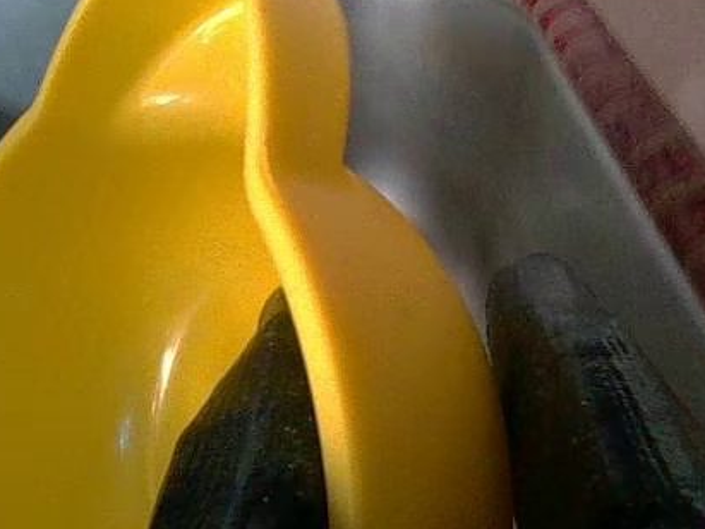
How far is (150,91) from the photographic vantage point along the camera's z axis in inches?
5.19

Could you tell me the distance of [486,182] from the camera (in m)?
0.271

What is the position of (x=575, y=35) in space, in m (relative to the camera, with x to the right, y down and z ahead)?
(0.073, -0.075, 0.225)

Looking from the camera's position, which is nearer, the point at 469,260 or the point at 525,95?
the point at 525,95

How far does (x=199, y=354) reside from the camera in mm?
157

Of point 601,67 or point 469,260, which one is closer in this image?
point 601,67

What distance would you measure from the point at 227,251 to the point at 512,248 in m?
0.131

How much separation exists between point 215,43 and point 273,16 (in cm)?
4.9

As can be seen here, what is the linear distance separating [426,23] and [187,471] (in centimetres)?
24.6

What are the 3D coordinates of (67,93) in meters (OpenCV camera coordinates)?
(-0.053, -0.032, 0.128)

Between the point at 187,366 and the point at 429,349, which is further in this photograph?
the point at 187,366

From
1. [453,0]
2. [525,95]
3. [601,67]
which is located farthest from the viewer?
[453,0]

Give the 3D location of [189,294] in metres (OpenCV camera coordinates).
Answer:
(-0.037, 0.007, 0.156)

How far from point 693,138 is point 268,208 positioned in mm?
152

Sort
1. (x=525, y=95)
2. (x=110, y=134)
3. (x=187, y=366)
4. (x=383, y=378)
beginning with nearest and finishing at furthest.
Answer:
(x=383, y=378), (x=110, y=134), (x=187, y=366), (x=525, y=95)

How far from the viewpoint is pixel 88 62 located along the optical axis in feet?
0.412

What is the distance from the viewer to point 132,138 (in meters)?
0.137

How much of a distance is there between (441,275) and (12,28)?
0.281m

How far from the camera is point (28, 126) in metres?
0.128

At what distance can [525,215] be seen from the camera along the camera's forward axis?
0.237 meters

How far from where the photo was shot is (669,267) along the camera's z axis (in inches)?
5.94

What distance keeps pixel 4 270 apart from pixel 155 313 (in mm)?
32

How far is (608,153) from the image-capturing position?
18.2 cm
